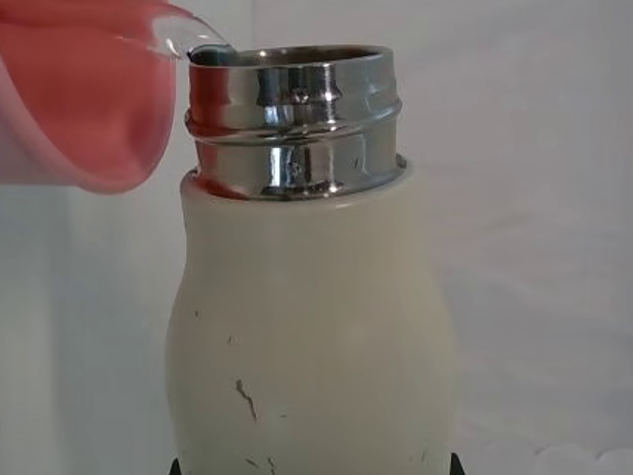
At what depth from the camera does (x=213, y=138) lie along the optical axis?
0.349 feet

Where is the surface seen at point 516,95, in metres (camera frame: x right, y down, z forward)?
(0.142, -0.100, 0.428)

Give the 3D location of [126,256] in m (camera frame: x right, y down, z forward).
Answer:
(-0.090, 0.009, 0.271)

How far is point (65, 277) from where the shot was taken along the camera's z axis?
225 mm

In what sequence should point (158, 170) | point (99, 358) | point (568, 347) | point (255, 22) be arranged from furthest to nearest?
1. point (255, 22)
2. point (568, 347)
3. point (158, 170)
4. point (99, 358)

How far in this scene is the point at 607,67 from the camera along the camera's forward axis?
0.417 metres

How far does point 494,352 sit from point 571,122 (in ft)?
0.558

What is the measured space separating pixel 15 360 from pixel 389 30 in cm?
36.5

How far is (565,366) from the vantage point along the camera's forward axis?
15.91 inches

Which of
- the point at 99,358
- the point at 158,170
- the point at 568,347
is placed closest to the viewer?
the point at 99,358

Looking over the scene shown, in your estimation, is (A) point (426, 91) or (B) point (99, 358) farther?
(A) point (426, 91)

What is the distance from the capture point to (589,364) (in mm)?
401

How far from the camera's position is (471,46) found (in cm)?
43.9

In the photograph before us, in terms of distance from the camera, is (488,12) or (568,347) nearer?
(568,347)

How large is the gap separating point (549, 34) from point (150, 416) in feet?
1.207

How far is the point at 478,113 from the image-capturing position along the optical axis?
1.426ft

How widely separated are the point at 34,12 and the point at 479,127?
0.348 metres

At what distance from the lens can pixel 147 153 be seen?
131 mm

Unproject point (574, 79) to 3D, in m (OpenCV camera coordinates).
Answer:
(0.179, -0.110, 0.421)

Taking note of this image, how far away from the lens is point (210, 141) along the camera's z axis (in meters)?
0.107

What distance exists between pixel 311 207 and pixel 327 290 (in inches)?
0.61

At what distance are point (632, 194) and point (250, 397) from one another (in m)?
0.378

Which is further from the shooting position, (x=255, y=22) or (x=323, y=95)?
(x=255, y=22)
